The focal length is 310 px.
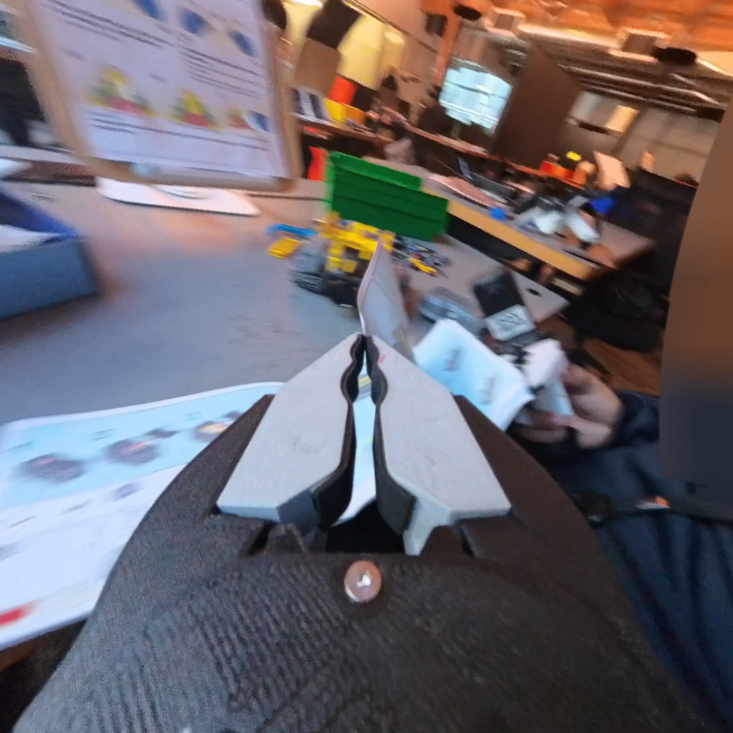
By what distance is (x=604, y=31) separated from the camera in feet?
15.65

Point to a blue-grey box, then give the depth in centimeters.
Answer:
[39,270], 26.0 centimeters

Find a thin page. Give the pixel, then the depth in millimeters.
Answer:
(380,293), 180 millimeters

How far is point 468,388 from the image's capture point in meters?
0.22

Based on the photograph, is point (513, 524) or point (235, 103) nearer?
point (513, 524)

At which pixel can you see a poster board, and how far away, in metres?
[170,87], 0.415 metres

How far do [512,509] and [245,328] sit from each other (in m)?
0.32

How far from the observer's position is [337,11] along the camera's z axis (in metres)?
1.55

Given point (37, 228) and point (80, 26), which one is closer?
point (37, 228)

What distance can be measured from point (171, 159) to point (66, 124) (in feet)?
0.34

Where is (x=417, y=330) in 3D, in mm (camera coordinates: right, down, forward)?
(70, -50, 424)

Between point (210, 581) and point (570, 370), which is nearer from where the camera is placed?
point (210, 581)

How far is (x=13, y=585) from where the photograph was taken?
144mm

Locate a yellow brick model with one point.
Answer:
(341, 250)

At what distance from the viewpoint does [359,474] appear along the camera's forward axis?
0.23 m

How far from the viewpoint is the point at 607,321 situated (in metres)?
1.43

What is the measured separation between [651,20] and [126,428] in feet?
25.79

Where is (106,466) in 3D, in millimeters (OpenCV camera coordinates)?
(-163, 62, 192)

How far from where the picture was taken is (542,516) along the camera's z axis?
63 millimetres

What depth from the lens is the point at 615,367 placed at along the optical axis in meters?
2.04

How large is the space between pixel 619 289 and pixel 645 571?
167.8 centimetres

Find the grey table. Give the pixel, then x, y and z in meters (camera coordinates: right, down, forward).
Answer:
(178, 297), at (-0.206, -0.076, 0.337)

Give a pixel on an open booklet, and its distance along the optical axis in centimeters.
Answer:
(99,456), 19.6 centimeters
